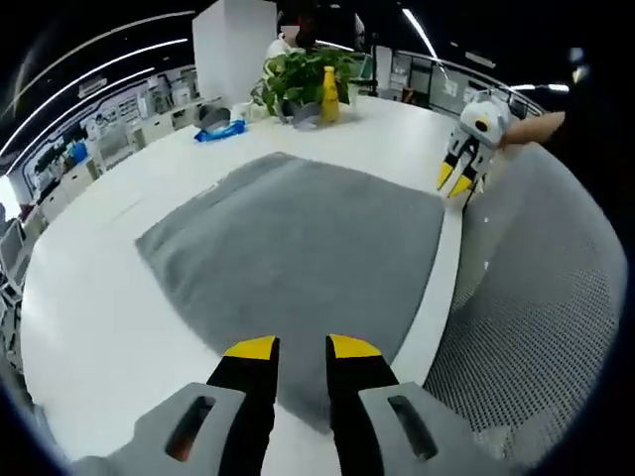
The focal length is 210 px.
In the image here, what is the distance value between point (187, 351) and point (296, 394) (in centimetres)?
10.7

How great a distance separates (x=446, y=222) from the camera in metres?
0.272

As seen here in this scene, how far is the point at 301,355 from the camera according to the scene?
156 mm

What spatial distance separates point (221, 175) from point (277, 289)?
0.291 meters

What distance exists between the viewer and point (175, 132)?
0.772 m

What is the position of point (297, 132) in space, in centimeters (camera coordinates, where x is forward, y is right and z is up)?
(55.8, -3.7, 32.0)

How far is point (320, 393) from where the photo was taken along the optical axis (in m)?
0.133

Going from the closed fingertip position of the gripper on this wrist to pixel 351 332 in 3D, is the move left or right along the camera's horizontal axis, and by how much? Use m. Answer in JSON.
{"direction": "right", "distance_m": 0.039}

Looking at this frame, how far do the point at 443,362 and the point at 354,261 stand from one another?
0.144m

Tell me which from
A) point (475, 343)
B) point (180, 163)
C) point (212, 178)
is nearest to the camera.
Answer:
point (475, 343)

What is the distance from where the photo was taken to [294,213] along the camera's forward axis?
28.1 centimetres

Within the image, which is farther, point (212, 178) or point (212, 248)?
point (212, 178)

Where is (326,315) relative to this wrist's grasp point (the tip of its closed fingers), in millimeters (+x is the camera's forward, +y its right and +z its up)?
(56, 18, -17)

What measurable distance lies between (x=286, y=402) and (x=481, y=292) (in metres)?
0.218

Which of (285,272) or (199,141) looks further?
(199,141)

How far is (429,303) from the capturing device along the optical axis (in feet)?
0.607

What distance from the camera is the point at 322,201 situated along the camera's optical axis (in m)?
0.298

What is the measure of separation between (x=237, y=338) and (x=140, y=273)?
175 millimetres

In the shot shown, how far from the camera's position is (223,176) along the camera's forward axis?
1.235 ft

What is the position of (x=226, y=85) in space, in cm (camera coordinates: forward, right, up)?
(229.2, -122.8, 229.9)

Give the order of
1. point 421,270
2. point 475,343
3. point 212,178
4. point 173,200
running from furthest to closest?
point 212,178, point 173,200, point 421,270, point 475,343

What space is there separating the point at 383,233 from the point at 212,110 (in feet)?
1.997

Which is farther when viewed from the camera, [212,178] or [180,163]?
[180,163]

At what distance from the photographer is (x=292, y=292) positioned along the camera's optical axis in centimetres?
19.9

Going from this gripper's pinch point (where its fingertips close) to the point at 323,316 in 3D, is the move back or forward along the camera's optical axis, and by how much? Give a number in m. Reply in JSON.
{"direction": "forward", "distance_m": 0.056}

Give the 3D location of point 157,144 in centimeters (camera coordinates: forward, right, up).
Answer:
(67.3, -67.5, 43.0)

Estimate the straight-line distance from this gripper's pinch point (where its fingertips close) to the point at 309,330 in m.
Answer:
0.054
